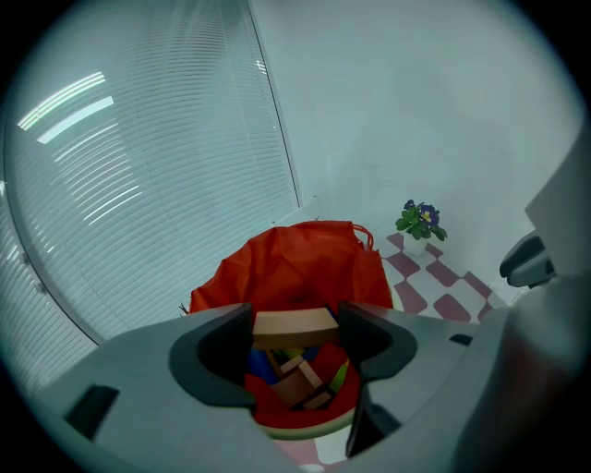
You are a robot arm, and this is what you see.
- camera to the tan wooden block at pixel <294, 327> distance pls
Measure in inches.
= 3.2
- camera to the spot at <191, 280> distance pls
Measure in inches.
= 16.4
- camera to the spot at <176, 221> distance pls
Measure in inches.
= 14.2
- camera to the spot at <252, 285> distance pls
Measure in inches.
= 6.5
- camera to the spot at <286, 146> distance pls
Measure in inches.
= 22.5
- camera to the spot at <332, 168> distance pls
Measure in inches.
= 30.8
